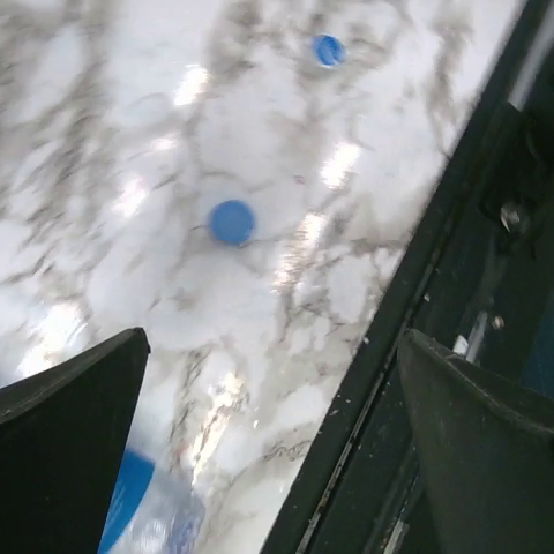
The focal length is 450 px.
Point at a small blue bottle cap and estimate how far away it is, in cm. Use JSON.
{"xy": [328, 49], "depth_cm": 35.2}
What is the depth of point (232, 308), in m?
0.337
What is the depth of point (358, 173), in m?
0.373
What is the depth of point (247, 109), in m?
0.345
